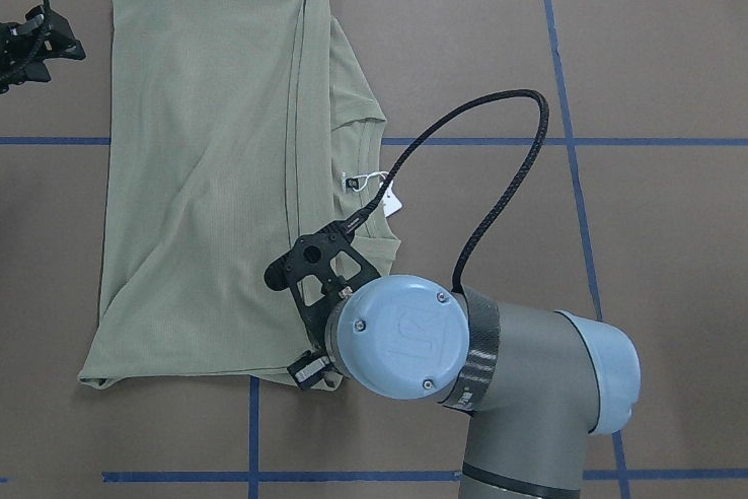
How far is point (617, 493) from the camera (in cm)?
75.8
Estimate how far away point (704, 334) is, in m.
0.820
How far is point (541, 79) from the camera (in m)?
0.936
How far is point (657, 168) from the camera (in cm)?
89.2
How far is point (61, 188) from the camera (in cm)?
87.4
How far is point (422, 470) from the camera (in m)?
0.763
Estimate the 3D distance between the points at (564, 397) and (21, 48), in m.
0.549
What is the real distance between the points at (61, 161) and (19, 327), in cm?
21.2
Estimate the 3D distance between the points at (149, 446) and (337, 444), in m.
0.203
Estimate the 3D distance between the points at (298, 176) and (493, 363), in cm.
46.0
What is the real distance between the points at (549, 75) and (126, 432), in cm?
69.5
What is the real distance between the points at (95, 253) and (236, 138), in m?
0.221
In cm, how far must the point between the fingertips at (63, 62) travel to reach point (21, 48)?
11.0
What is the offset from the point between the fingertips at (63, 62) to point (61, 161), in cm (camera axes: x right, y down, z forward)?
-3.6, 9.8, 11.4
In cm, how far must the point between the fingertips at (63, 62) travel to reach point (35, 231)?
20.9
